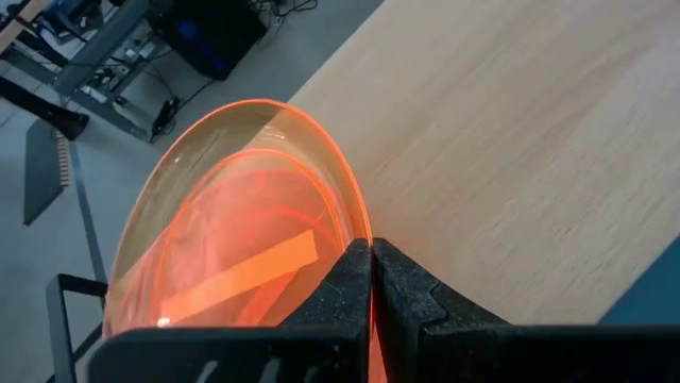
- Which has the larger distance to the camera, the point at column 41, row 60 or the point at column 354, row 296?
= point at column 41, row 60
- What's the depth of the point at column 403, row 113 in this frame? Answer in cm. Number only.
= 18.7
- Depth comparison between the point at column 250, row 201 and the point at column 48, row 38: which is farther?
= point at column 48, row 38
- Camera-to-point at column 570, row 113 range? Answer in cm. Number only.
= 14.7
- In this picture, how far from the camera is the point at column 292, row 77? Answer in cm. Number only.
= 181.4
- How far are the point at column 354, row 296 and the point at column 570, row 113 from each other? Answer in cm. Number only.
= 13.6
- Distance between the point at column 48, row 38 and the point at column 292, row 77 please
Answer in cm. Number only.
= 177.5
- Calculate the distance from the point at column 403, row 113 to the point at column 41, row 60. Answer in cm. Number only.
= 273.0
